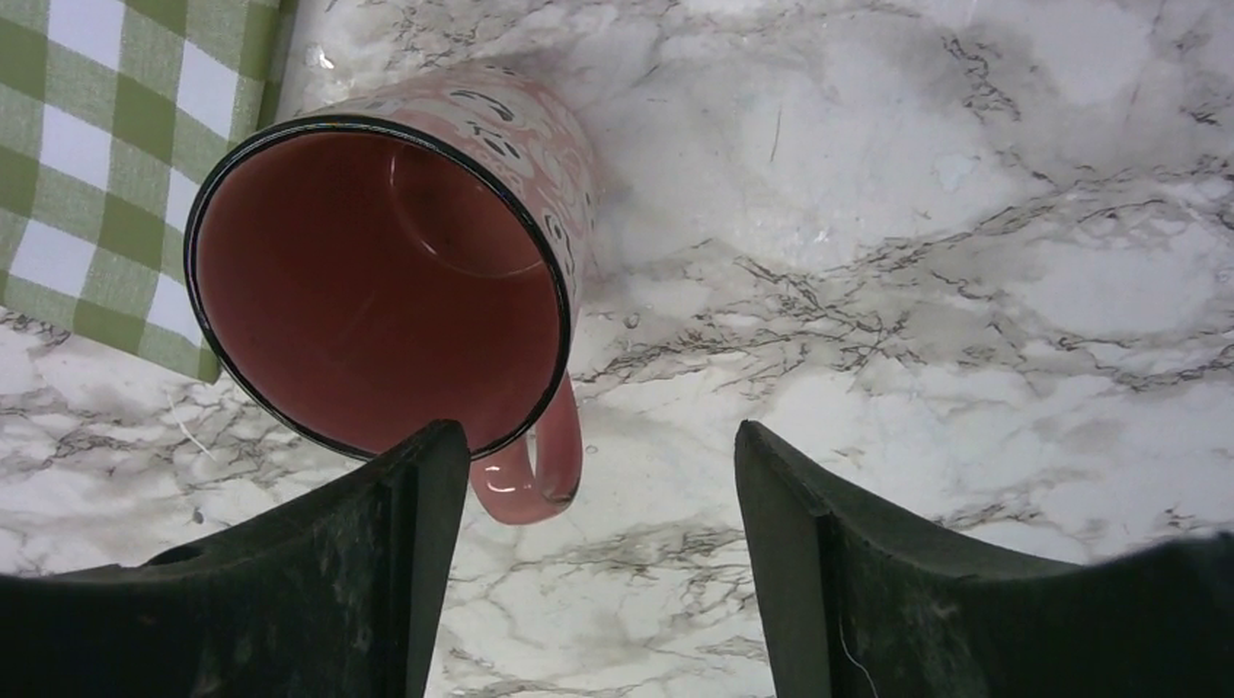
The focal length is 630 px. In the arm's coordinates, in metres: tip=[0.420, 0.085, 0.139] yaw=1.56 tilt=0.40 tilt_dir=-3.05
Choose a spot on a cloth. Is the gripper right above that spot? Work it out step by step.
Cloth: pixel (134, 76)
Spot straight below the gripper: (620, 261)
Offset right in the picture ~ -0.173 m
Offset up in the picture ~ 0.072 m
Picture right, in the arm's axes = (cos(yaw), sin(yaw)) = (cos(1.56), sin(1.56)) = (0.011, 1.000)
Picture up, in the arm's axes = (-sin(yaw), cos(yaw)) = (-1.000, 0.011)
Move = offset right * picture right + offset up * picture up = -0.173 * (0.011, 1.000) + 0.072 * (-1.000, 0.011) = (-0.074, -0.172) m
New position = tip + move = (0.420, 0.085) + (-0.074, -0.172) = (0.346, -0.087) m
Distance to move = sqrt((-0.074)**2 + (-0.172)**2) = 0.187 m
Lined up (within 0.02 m)? 0.187 >= 0.02, so no
